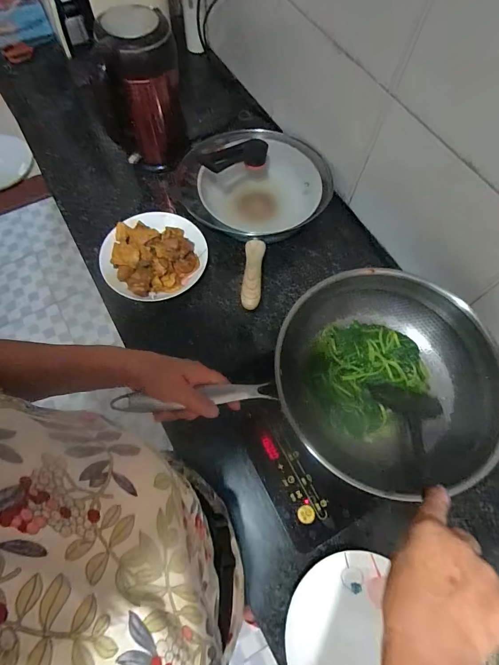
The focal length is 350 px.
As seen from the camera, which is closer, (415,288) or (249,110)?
(415,288)

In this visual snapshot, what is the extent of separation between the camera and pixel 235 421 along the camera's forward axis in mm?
561

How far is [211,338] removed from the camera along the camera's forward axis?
0.675m

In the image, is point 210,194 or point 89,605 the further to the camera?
point 210,194

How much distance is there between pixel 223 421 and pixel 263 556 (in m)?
0.203

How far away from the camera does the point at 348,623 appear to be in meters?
0.492

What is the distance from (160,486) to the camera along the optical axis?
297 mm

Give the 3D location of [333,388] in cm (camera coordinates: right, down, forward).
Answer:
(13.0, 8.7, 54.4)

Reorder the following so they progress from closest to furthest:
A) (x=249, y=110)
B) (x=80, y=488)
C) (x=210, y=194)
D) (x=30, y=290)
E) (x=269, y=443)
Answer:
(x=80, y=488)
(x=269, y=443)
(x=210, y=194)
(x=249, y=110)
(x=30, y=290)

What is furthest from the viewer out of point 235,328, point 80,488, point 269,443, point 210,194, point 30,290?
point 30,290

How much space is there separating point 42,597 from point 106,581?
0.040m

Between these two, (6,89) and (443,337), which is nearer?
(443,337)

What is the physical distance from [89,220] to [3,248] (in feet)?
4.394

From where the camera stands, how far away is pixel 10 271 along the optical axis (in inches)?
68.83

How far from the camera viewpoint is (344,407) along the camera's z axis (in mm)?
535

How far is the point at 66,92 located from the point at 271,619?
1563 millimetres

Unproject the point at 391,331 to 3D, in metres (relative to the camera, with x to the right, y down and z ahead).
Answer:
(0.241, -0.001, 0.592)

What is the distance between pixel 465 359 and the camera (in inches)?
21.19

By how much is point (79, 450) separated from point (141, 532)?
0.079m

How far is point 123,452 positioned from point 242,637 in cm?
122.4

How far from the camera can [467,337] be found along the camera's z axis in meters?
0.532

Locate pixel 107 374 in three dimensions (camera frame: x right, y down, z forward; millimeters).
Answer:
(-169, 49, 416)

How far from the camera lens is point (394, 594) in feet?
0.849
